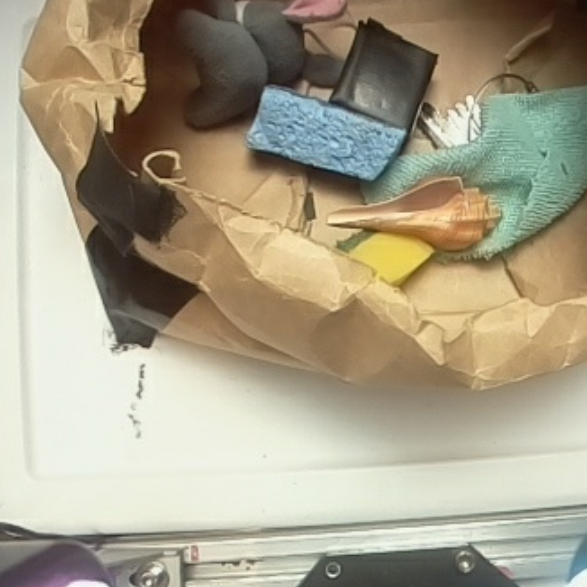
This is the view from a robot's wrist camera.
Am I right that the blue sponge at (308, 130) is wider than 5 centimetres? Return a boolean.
False
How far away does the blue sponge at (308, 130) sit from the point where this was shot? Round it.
26 centimetres
